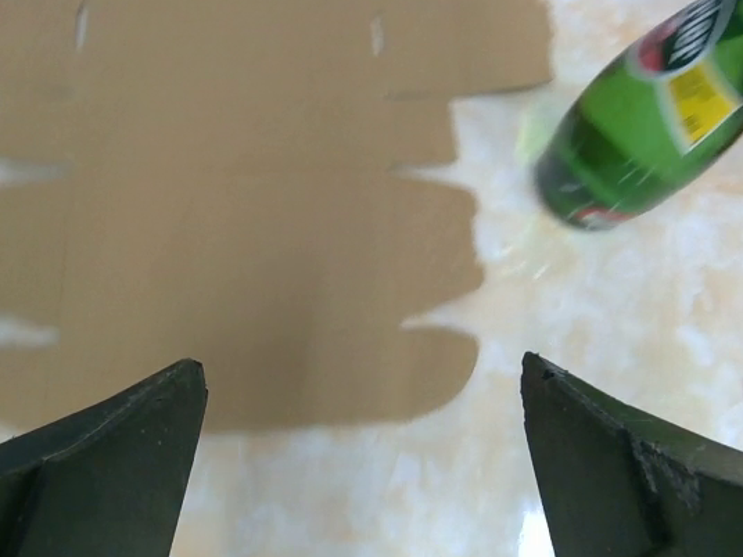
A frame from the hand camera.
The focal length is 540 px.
<question>The cardboard at <233, 225> would end up on which side, left or right, if the picture were turned through 360°?</question>
<answer>left</answer>
<question>Which direction, left or right, do you sweep the green bottle at <677, 99> to get it farther from the gripper, as the camera sees it?</question>
<answer>right</answer>
